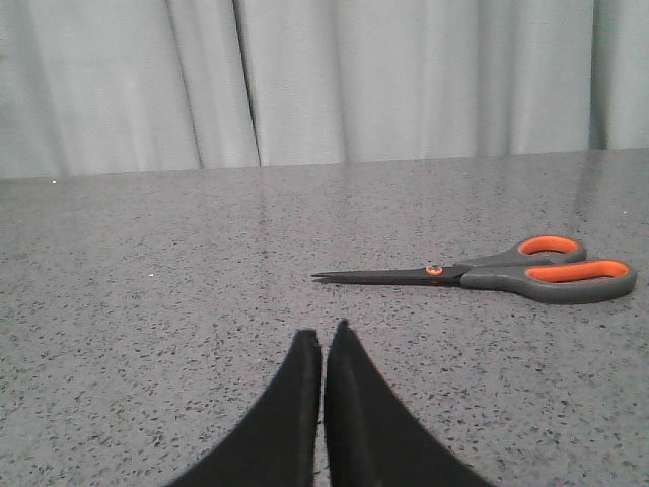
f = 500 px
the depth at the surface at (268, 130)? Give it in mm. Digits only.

588

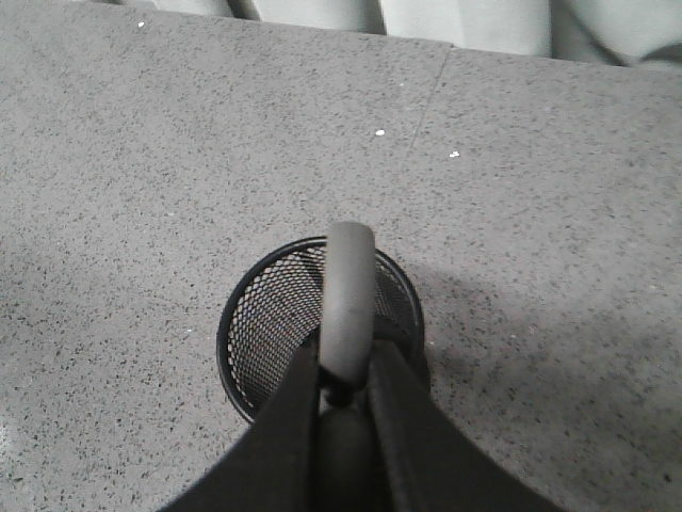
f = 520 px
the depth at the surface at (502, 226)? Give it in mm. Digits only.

327

